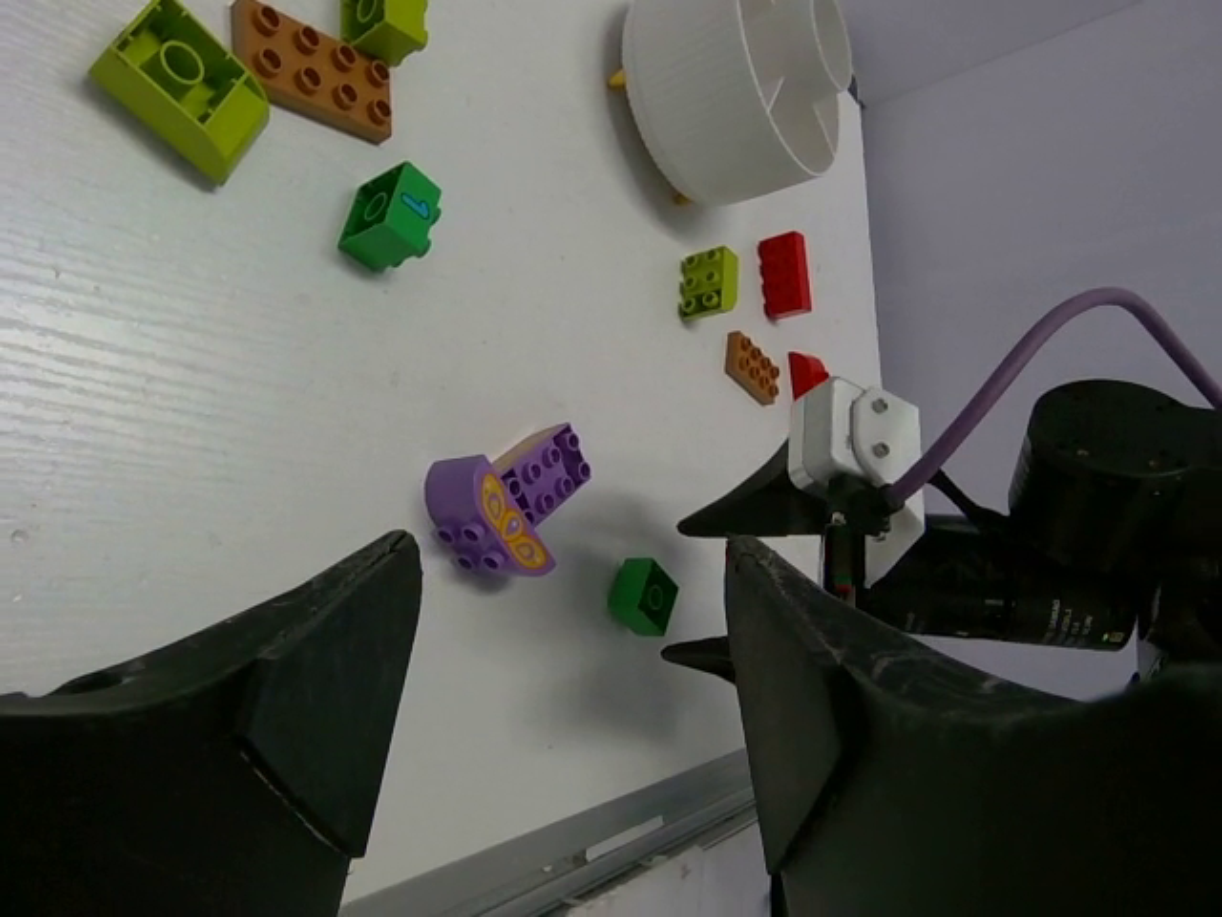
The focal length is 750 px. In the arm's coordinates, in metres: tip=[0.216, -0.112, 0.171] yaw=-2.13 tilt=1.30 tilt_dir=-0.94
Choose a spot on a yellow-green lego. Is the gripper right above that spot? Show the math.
Yellow-green lego: pixel (163, 67)
Going straight down, the gripper lands at: (190, 582)
Offset right in the picture ≈ -0.041 m
Offset up in the picture ≈ 0.156 m
Picture right, in the arm's axes = (cos(yaw), sin(yaw)) = (cos(-2.13), sin(-2.13)) = (-0.531, -0.848)
Picture up, in the arm's axes = (-sin(yaw), cos(yaw)) = (0.848, -0.531)
Move = offset right × picture right + offset up × picture up = -0.041 × (-0.531, -0.848) + 0.156 × (0.848, -0.531) = (0.154, -0.048) m
Target = tip + move = (0.216, -0.112) + (0.154, -0.048) = (0.370, -0.160) m
Distance to move = √(0.154² + (-0.048)²) = 0.161 m
Lined up (within 0.02 m)? 0.161 ≥ 0.02, so no
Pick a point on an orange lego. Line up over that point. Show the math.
Orange lego: pixel (312, 75)
Going straight down, the gripper lands at: (190, 582)
Offset right in the picture ≈ 0.012 m
Offset up in the picture ≈ 0.193 m
Picture right, in the arm's axes = (cos(yaw), sin(yaw)) = (cos(-2.13), sin(-2.13)) = (-0.531, -0.848)
Picture up, in the arm's axes = (-sin(yaw), cos(yaw)) = (0.848, -0.531)
Move = offset right × picture right + offset up × picture up = 0.012 × (-0.531, -0.848) + 0.193 × (0.848, -0.531) = (0.157, -0.113) m
Target = tip + move = (0.216, -0.112) + (0.157, -0.113) = (0.373, -0.225) m
Distance to move = √(0.157² + (-0.113)²) = 0.193 m
Lined up before moving (within 0.02 m)? 0.193 ≥ 0.02, so no
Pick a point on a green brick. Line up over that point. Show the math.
Green brick: pixel (711, 272)
Going straight down, the gripper lands at: (190, 582)
Offset right in the picture ≈ 0.291 m
Offset up in the picture ≈ 0.220 m
Picture right, in the arm's axes = (cos(yaw), sin(yaw)) = (cos(-2.13), sin(-2.13)) = (-0.531, -0.848)
Picture up, in the arm's axes = (-sin(yaw), cos(yaw)) = (0.848, -0.531)
Move = offset right × picture right + offset up × picture up = 0.291 × (-0.531, -0.848) + 0.220 × (0.848, -0.531) = (0.032, -0.364) m
Target = tip + move = (0.216, -0.112) + (0.032, -0.364) = (0.248, -0.476) m
Distance to move = √(0.032² + (-0.364)²) = 0.365 m
Lined up before moving (within 0.02 m)? 0.365 ≥ 0.02, so no
